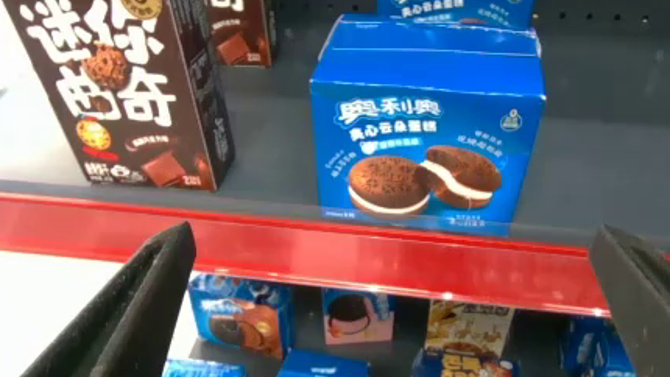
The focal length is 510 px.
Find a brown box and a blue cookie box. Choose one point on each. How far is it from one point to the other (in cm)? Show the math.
Brown box: pixel (114, 36), depth ≈ 27.3 cm
Blue cookie box: pixel (419, 84), depth ≈ 24.5 cm
Gap across the image ≈ 16.4 cm
Depth gap = 27.3 − 24.5 = 2.8 cm
Distance = √(gap across the image² + depth gap²) = √(16.4² + 2.8²) = 16.6 cm
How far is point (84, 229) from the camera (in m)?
0.345
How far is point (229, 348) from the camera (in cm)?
70.9
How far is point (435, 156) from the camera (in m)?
0.268
